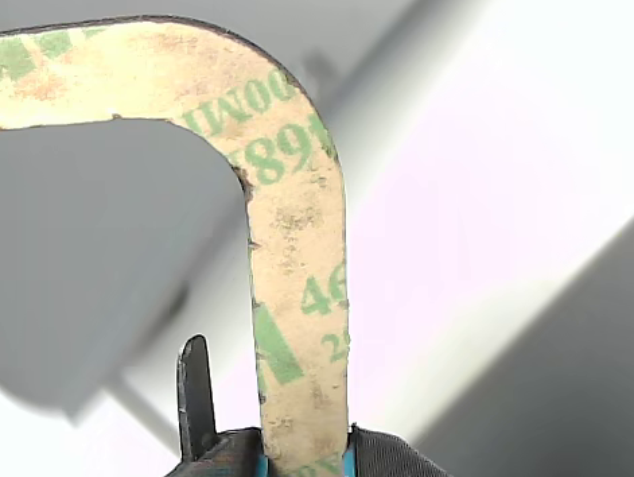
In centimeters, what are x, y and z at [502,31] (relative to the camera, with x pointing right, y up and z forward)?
(5.0, 5.7, 24.3)

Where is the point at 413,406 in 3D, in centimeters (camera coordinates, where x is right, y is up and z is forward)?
(3.0, -5.2, 28.4)

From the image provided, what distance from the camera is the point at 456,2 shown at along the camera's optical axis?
24.5cm

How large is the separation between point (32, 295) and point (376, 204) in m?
0.104

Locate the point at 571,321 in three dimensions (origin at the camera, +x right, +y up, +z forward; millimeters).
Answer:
(74, -24, 261)

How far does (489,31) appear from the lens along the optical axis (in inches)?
9.61

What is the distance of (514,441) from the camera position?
277 mm

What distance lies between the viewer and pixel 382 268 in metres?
0.273

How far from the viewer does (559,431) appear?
27.1cm

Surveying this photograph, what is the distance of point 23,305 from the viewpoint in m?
0.261

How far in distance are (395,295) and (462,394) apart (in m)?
0.037

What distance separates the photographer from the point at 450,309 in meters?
0.272

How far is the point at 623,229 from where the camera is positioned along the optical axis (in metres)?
0.249

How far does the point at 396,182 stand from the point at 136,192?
7.7 centimetres

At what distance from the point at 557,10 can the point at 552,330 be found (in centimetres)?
9.3

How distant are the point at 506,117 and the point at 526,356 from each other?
0.071m

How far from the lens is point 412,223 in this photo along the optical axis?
0.267 m

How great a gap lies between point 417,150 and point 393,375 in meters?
0.071
